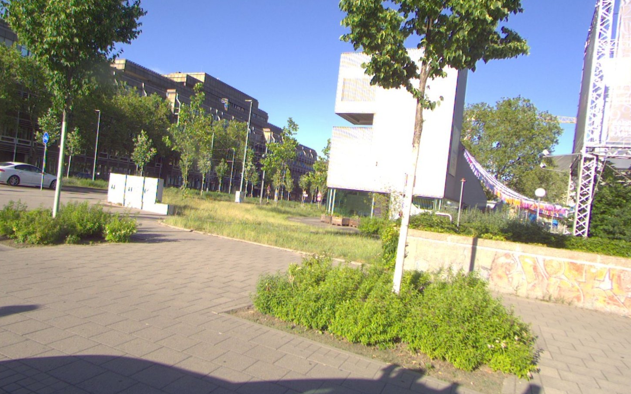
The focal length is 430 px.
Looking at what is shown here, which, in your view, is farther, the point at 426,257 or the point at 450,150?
the point at 450,150

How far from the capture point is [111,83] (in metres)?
8.82

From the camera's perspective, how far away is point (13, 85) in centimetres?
5173

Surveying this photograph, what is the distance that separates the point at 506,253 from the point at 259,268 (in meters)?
4.63

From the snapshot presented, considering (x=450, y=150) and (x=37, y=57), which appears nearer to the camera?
(x=37, y=57)

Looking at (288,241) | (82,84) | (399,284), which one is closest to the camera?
(399,284)

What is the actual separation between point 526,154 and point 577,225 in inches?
2333

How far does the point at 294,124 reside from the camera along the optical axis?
38.2 metres

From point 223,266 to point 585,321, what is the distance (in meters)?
5.72

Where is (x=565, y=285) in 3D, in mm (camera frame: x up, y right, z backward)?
(-1508, 4405, -7863)

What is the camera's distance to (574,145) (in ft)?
58.9

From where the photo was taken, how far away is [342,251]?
10606 millimetres

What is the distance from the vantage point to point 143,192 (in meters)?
18.7

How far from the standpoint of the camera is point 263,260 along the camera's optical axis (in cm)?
844

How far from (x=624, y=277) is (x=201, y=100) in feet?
78.0

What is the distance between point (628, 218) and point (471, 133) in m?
69.4

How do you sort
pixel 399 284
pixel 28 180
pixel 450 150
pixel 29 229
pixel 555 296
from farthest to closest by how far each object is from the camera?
pixel 450 150
pixel 28 180
pixel 555 296
pixel 29 229
pixel 399 284

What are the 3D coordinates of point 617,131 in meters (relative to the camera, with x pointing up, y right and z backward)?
(1.86, 8.86, -13.23)

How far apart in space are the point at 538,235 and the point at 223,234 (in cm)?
919

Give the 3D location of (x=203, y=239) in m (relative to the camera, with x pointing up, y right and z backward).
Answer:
(-1.01, -2.75, -10.22)

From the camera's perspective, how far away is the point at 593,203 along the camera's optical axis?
14530 mm

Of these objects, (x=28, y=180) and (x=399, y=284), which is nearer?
(x=399, y=284)

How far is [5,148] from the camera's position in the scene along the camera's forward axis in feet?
200
